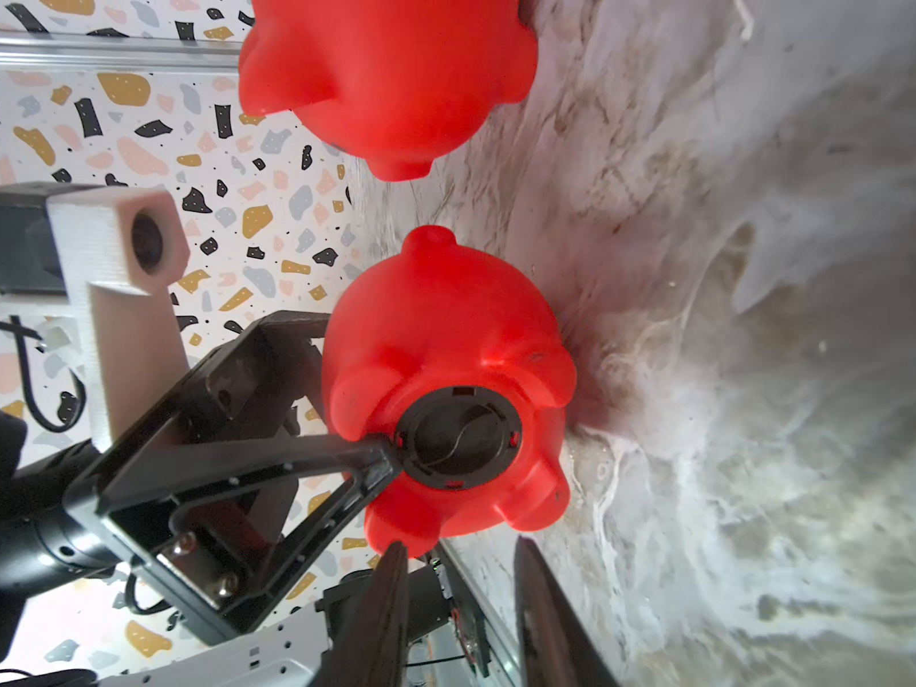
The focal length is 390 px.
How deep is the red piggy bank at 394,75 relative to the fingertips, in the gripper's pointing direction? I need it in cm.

Approx. 8.7 centimeters.

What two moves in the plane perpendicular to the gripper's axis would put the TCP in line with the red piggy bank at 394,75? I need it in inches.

Go 0.9 inches to the left and 4.1 inches up.

